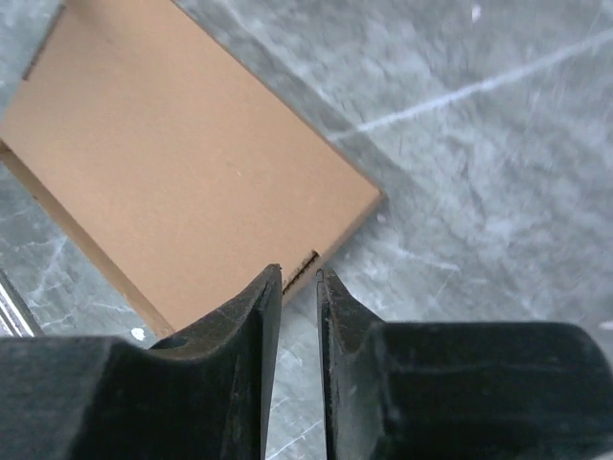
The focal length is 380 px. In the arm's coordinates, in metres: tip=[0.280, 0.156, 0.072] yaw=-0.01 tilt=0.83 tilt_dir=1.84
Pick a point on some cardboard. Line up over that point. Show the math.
Cardboard: pixel (169, 163)
Going straight down, the gripper lands at: (326, 256)
Offset right in the picture ≈ -0.084 m
Offset up in the picture ≈ 0.045 m
Picture right, in the arm's axes = (cos(yaw), sin(yaw)) = (cos(-0.01), sin(-0.01)) = (1.000, -0.010)
Picture up, in the arm's axes = (-sin(yaw), cos(yaw)) = (0.010, 1.000)
Move = offset right × picture right + offset up × picture up = -0.084 × (1.000, -0.010) + 0.045 × (0.010, 1.000) = (-0.084, 0.046) m
Goal = tip + move = (0.280, 0.156) + (-0.084, 0.046) = (0.196, 0.202) m
Length of the move = √((-0.084)² + 0.046²) = 0.096 m
Lined up before moving (within 0.02 m)? 0.096 ≥ 0.02, so no
